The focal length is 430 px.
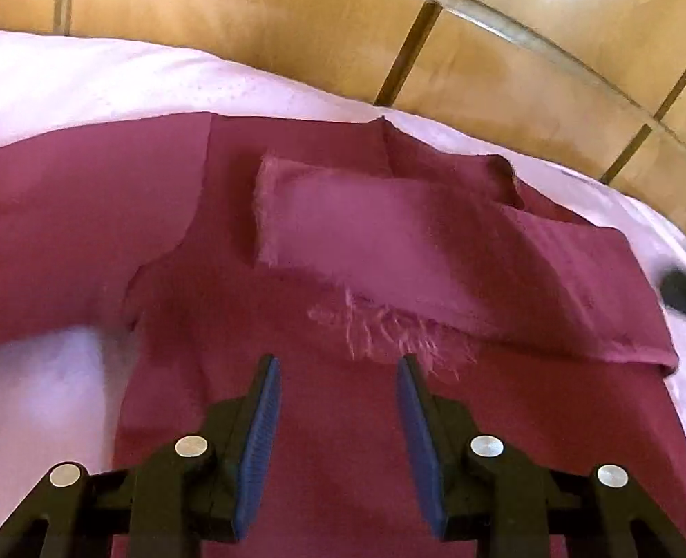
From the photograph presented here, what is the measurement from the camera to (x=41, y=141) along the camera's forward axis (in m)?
0.208

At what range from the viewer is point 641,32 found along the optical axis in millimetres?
376

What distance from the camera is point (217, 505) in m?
0.066

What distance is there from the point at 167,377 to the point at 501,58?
486mm

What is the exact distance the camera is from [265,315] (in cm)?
19.8

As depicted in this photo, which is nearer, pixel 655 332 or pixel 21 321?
pixel 21 321

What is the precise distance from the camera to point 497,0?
1.229 ft

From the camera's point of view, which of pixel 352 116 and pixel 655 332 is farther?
pixel 352 116

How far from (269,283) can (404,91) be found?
14.36 inches

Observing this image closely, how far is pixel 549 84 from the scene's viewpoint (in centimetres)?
45.9

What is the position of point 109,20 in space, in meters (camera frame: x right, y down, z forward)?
(-0.262, -0.288, 0.358)

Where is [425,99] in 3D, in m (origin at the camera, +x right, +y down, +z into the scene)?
(0.103, -0.219, 0.483)

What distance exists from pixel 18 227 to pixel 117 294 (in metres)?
0.068

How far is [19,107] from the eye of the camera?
228 millimetres

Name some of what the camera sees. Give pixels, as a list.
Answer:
- garment [340,492]

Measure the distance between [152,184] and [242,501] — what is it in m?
0.201

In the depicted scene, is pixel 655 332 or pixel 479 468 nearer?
pixel 479 468

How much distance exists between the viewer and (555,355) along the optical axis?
0.806ft
